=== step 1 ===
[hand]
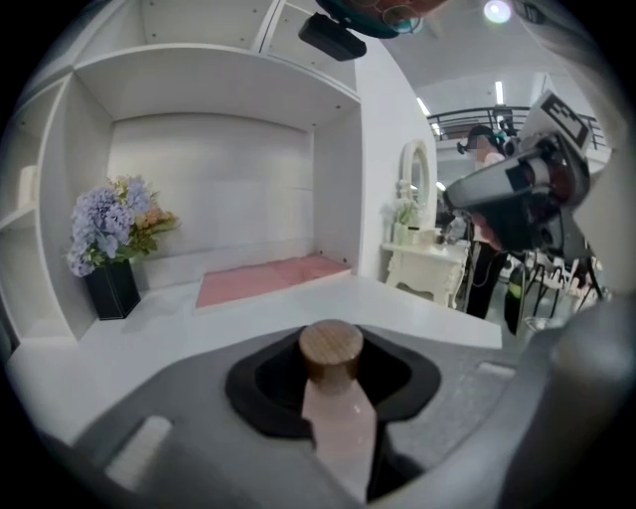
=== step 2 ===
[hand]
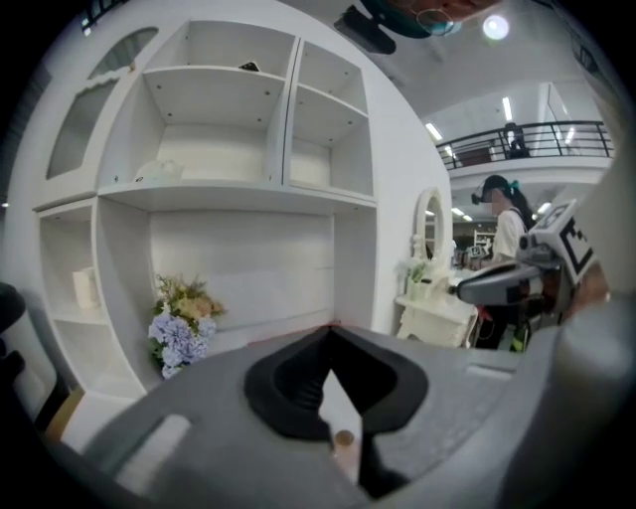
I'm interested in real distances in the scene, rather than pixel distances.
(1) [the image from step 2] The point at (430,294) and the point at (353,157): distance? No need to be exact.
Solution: About 103 centimetres.
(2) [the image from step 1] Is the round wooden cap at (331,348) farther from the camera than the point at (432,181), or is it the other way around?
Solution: the point at (432,181)
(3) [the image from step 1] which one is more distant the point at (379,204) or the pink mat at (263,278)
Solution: The point at (379,204), I'd say.
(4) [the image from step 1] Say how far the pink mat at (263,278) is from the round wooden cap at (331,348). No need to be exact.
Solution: Best guess: 33 centimetres.
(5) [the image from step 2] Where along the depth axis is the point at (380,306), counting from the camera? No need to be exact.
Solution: Roughly 90 centimetres.
